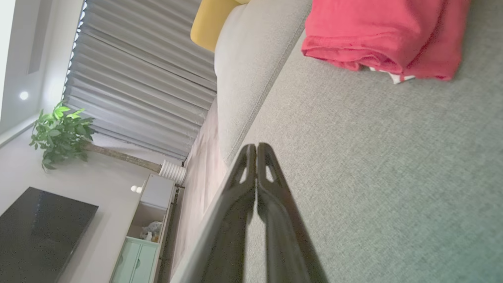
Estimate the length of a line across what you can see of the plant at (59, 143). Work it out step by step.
Physical span ≈ 71.2 cm
Opposite edges: (55, 164), (68, 107)
Apparent span = sqrt((68 - 55)^2 + (164 - 107)^2) = 58 px
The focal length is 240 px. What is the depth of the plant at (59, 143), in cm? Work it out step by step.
Distance = focal length * physical span / apparent span = 240 * 71.2 / 58 = 294.6 cm
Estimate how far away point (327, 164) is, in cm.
20.1
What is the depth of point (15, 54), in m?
2.61
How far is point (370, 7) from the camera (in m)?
0.16
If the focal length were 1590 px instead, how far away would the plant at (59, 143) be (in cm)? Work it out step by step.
Distance = focal length * physical span / apparent span = 1590 * 71.2 / 58 = 1951.9 cm
